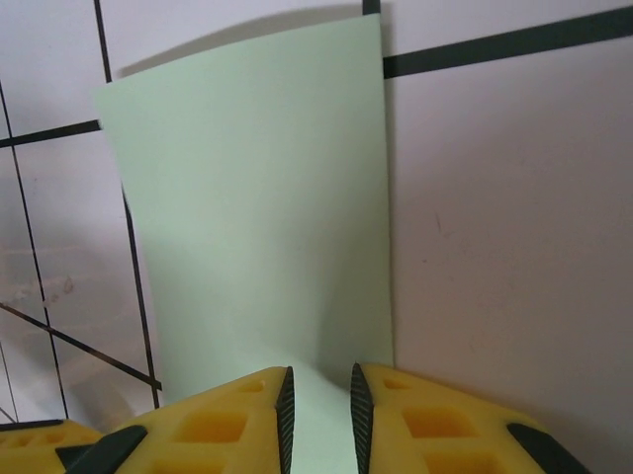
### Shift the hand to face the strip at [607, 25]: how much over and up or down?
A. 4 centimetres to the left, 8 centimetres down B. 4 centimetres to the right, 8 centimetres down C. 4 centimetres to the right, 8 centimetres up D. 4 centimetres to the left, 8 centimetres up
C

### am I lined up on the pale green paper sheet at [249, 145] to within 2 centimetres
A. Yes B. No
B

### How far should I advance the hand so its fingertips are level with the pale green paper sheet? Give it in centimeters. No need to be exact.
3 centimetres

